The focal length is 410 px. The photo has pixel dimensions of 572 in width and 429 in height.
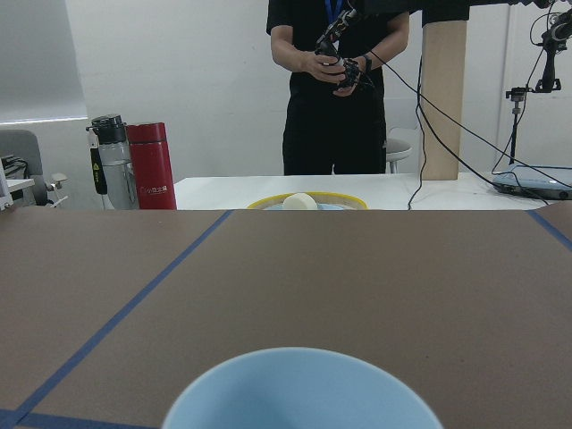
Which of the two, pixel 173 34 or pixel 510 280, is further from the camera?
pixel 173 34

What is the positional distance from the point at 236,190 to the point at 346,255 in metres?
0.74

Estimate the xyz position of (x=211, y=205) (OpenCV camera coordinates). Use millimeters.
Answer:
(-184, -27, 1021)

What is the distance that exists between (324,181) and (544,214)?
2.347 feet

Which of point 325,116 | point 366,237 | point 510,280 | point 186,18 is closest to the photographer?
point 510,280

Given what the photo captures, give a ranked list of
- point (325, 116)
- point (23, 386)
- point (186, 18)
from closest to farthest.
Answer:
point (23, 386)
point (325, 116)
point (186, 18)

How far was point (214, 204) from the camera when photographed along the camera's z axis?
102.9cm

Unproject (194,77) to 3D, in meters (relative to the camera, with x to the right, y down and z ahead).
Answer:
(-0.537, -0.816, 2.435)

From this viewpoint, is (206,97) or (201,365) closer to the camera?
(201,365)

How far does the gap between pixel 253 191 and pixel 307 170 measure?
1.621 feet

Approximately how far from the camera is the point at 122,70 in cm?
247.8

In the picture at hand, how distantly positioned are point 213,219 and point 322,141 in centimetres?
103.1

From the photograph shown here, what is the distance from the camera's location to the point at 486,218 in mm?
512

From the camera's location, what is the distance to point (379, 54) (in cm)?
137.5

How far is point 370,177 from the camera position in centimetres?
119.2

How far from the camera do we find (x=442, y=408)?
23.0cm

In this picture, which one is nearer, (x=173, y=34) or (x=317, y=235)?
(x=317, y=235)

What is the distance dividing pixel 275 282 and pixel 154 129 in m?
0.42

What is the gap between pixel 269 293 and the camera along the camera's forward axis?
36.8 cm

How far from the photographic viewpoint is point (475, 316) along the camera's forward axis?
0.31 meters

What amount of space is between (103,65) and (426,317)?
266.8cm

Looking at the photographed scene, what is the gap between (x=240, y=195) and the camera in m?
1.10

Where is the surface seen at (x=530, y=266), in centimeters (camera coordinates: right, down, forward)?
(22.6, 4.7, 38.4)
